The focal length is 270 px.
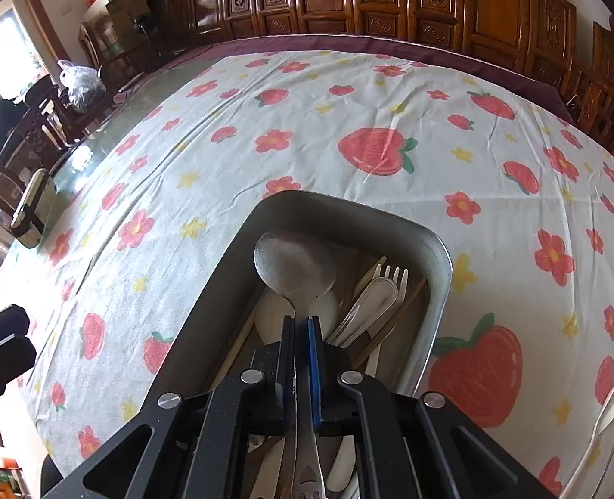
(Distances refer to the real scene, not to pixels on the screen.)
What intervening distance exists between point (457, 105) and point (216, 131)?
33.6cm

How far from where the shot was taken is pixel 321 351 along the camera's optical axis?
93 mm

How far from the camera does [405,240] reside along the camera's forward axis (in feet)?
0.488

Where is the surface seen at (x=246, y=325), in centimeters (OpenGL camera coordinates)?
(-4.2, -5.2, -17.6)

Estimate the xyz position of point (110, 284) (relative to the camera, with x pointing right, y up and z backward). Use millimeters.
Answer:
(-204, -34, -219)

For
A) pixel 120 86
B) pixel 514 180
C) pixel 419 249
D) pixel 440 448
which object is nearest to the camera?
pixel 440 448

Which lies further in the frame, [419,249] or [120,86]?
[120,86]

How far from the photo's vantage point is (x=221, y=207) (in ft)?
0.795

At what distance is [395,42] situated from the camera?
2.342 feet

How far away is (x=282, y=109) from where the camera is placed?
0.318 metres

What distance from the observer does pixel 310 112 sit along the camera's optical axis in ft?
0.998

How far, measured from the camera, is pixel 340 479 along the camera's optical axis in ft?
0.363

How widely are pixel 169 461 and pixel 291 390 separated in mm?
45

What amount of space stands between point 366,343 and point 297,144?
21.4cm

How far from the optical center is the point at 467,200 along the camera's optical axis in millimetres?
207

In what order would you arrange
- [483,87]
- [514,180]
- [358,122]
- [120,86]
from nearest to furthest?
[514,180]
[358,122]
[483,87]
[120,86]

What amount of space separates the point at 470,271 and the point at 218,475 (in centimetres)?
20.1

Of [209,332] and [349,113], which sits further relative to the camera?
[349,113]

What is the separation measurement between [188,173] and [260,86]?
0.212m

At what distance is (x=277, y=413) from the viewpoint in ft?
0.214

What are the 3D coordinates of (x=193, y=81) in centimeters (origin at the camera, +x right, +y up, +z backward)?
(-24.7, 37.9, -46.5)

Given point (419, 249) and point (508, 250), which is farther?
point (508, 250)

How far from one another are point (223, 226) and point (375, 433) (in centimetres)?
21.0
